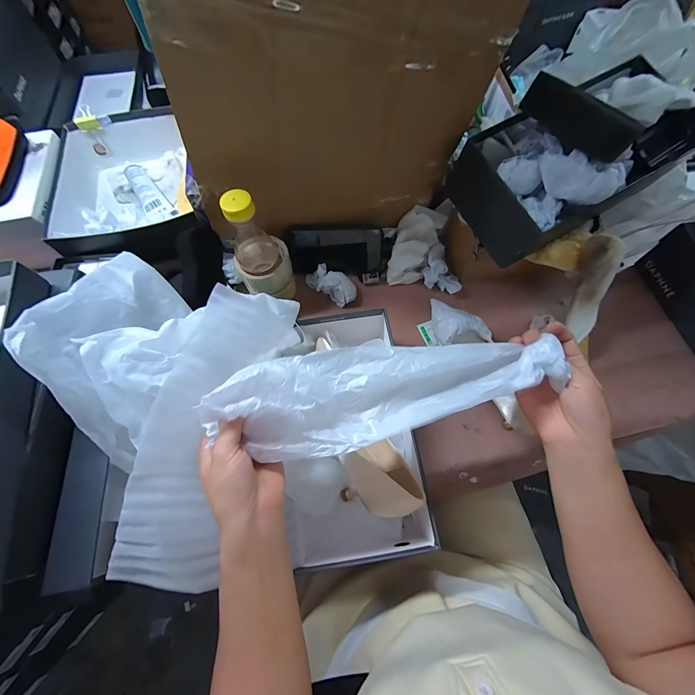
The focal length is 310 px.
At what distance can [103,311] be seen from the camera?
33.2 cm

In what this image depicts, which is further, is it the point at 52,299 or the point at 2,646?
the point at 2,646

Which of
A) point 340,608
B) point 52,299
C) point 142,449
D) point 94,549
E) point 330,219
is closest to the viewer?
point 142,449

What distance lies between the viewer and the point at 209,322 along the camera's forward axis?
0.282 m

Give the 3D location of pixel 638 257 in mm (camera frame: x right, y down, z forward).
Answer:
(529, -163, 558)

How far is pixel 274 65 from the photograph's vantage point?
0.322 meters

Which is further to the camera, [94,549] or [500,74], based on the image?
[500,74]

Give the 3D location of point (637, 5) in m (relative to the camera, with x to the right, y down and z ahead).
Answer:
(0.444, -0.524, 0.470)

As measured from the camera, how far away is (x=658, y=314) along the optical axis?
0.532 meters

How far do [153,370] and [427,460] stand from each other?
360mm

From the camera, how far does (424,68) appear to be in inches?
13.55

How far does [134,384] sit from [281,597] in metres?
0.230

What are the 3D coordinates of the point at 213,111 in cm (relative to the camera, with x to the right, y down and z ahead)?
(-15.2, -26.8, 34.9)

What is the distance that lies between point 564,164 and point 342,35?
0.902 ft

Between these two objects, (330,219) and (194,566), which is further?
(330,219)

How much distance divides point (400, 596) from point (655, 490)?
88.8 centimetres

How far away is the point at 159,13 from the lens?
0.263 m

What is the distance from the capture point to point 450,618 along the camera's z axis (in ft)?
1.019

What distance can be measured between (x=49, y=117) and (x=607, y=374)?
1271 millimetres

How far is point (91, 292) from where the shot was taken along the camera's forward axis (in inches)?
12.85

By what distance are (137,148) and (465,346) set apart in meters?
0.827

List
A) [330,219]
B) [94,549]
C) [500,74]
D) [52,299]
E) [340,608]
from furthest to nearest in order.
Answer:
[500,74] → [330,219] → [340,608] → [52,299] → [94,549]

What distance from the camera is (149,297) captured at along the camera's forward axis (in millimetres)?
375
